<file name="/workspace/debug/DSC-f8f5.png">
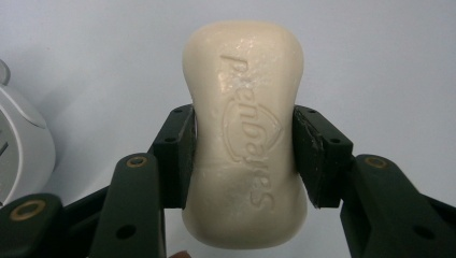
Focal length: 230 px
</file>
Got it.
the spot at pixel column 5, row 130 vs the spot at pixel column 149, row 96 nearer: spot at pixel column 5, row 130
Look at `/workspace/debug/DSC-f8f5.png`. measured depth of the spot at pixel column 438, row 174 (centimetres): 18.1
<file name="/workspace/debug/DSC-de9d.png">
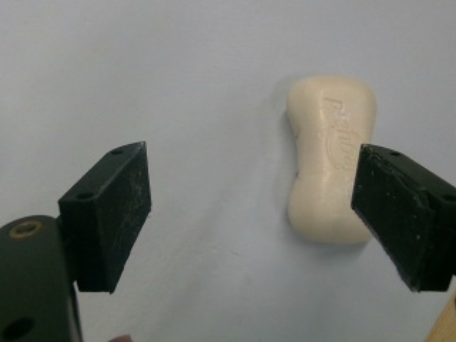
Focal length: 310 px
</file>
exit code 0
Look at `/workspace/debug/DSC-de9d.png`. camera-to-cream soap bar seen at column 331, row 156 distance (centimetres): 15.8
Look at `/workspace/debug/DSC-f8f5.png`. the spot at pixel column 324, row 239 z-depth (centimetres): 17.0
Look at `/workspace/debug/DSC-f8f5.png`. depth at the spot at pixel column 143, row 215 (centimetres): 5.4
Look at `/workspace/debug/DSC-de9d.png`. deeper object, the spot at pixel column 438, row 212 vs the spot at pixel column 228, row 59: spot at pixel column 228, row 59
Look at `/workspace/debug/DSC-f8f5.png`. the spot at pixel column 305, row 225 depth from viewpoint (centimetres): 17.1
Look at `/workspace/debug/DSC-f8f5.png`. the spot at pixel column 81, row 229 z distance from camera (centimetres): 6.2
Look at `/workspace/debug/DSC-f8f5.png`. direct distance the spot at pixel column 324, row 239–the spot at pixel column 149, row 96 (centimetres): 16.9
